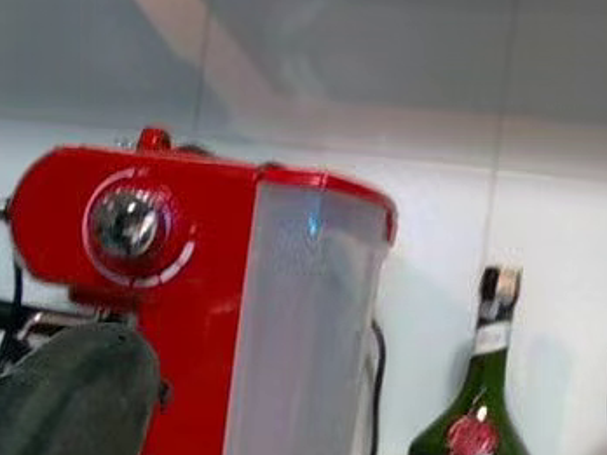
How far into the scene is point x=168, y=95, counting from the camera?
Answer:
67.8 cm
How far into the scene is the red coffee machine near x=204, y=391, counting from the camera?
Answer:
43.3 cm
How far into the scene is point x=56, y=450, counting from the camera?
Answer:
6.6 cm
How far into the scene is point x=525, y=225, counting from the camera?
Answer:
60.8 cm
How far into the scene is point x=353, y=427, counting from the camera?
Answer:
48.6 cm
How far into the scene is point x=510, y=133, counting from the camera?
Answer:
62.0 cm
What depth would a depth sensor at the camera report for point x=459, y=382?
Answer:
59.8 cm
